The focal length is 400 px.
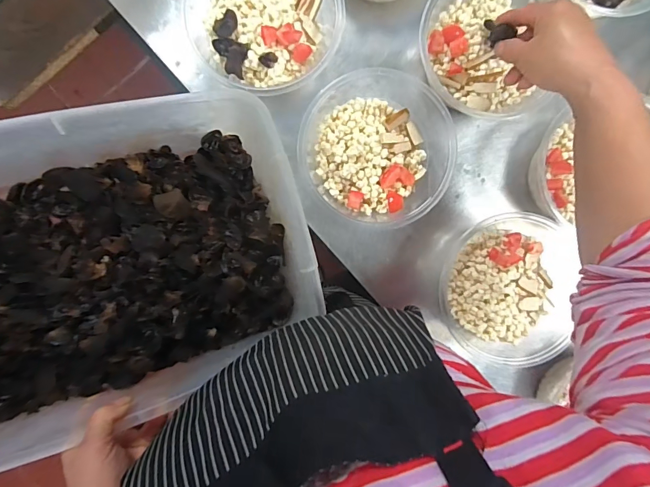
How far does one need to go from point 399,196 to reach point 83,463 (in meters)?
0.38

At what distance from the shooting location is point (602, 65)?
31.6 centimetres

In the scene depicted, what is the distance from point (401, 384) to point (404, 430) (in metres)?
0.03

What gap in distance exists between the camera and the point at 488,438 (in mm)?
209

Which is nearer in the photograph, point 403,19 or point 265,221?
point 265,221

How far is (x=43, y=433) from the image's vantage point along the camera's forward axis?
31.9cm

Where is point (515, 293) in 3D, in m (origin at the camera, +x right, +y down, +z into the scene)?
(0.224, 0.059, 0.473)

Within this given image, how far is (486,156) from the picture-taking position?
20.33 inches

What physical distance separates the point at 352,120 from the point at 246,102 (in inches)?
4.93

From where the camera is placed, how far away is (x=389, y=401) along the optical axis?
0.23 meters

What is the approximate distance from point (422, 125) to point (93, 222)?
1.321 ft

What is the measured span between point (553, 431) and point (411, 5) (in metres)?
0.49

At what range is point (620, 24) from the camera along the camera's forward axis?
0.53m

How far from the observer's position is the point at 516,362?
0.51 metres

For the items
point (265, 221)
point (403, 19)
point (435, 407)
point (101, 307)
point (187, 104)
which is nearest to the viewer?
point (435, 407)

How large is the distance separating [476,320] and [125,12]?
56.0 centimetres

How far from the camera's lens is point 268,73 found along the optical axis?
1.453ft

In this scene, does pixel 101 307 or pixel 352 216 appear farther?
pixel 352 216

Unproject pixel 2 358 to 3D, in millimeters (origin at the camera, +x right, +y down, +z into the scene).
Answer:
(-301, 107, 366)

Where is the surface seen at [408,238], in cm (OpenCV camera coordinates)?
(10.7, -0.7, 51.4)

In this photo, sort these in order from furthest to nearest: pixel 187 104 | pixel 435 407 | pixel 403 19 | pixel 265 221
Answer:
pixel 403 19 > pixel 265 221 > pixel 187 104 > pixel 435 407

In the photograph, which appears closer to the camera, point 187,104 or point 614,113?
point 614,113

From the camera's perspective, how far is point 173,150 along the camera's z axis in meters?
0.44
